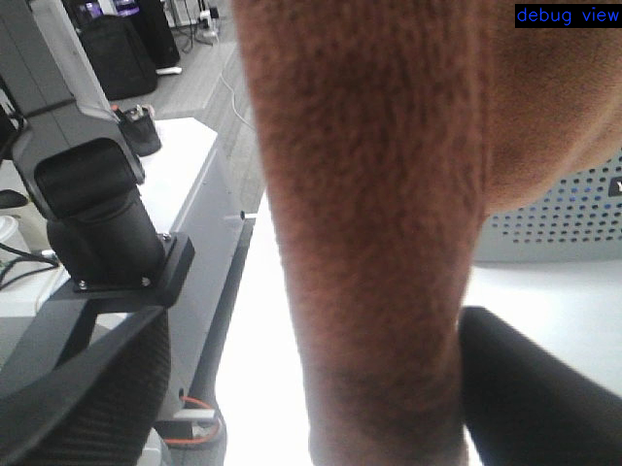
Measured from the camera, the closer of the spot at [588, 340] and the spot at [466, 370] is the spot at [466, 370].
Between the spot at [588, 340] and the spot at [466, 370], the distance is 37.4 centimetres.
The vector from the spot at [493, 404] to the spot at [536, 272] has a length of 42.6 centimetres.
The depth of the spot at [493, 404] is 10.0 centimetres.
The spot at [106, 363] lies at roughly 9.1 centimetres from the camera.
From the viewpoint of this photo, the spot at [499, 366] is 9.6 centimetres away.
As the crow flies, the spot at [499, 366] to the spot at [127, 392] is 6.0 centimetres.
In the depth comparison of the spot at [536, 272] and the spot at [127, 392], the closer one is the spot at [127, 392].
